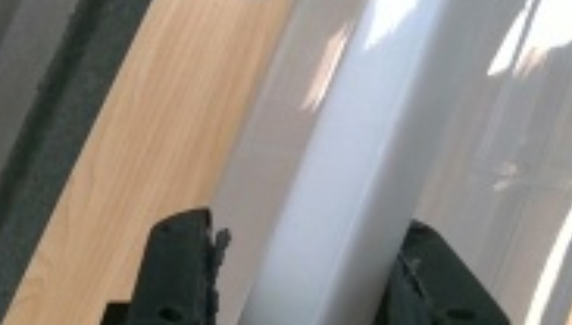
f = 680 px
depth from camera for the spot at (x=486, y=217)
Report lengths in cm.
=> About 33.8 cm.
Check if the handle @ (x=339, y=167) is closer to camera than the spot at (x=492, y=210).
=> Yes
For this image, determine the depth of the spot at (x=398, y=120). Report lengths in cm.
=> Maybe 9.5 cm.
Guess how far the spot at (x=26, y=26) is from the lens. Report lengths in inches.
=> The depth is 61.8 in.
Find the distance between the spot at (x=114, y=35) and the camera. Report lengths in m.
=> 1.432 m from the camera.
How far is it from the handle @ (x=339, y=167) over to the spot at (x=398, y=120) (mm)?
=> It comes to 10 mm.
